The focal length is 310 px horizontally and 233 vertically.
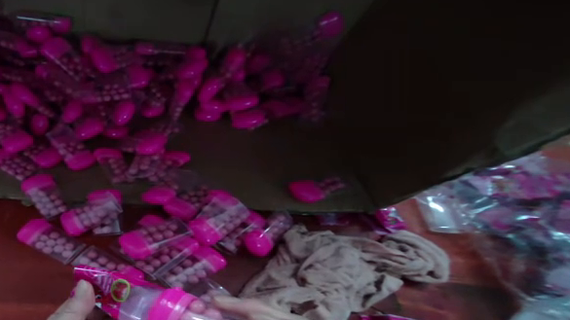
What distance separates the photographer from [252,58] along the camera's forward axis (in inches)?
20.07

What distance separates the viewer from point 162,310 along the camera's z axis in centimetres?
16.8

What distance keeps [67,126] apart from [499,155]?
1.302 ft

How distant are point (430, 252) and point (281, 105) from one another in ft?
0.941

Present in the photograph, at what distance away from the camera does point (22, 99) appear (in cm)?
28.6

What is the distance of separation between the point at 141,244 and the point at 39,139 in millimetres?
230

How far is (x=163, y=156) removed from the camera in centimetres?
36.8

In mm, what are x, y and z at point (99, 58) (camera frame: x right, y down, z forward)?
(-210, -179, 372)

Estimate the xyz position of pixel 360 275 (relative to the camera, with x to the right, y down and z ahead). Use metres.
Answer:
(0.071, 0.145, 0.348)

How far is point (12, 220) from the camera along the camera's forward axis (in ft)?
0.804

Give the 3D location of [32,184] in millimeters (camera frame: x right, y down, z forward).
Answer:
(-251, 22, 270)

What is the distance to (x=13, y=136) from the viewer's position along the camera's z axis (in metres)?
0.290

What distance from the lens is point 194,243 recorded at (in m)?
0.293

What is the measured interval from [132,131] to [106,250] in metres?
0.215

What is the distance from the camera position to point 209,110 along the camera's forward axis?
0.460m

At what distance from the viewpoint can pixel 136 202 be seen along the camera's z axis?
1.066 feet
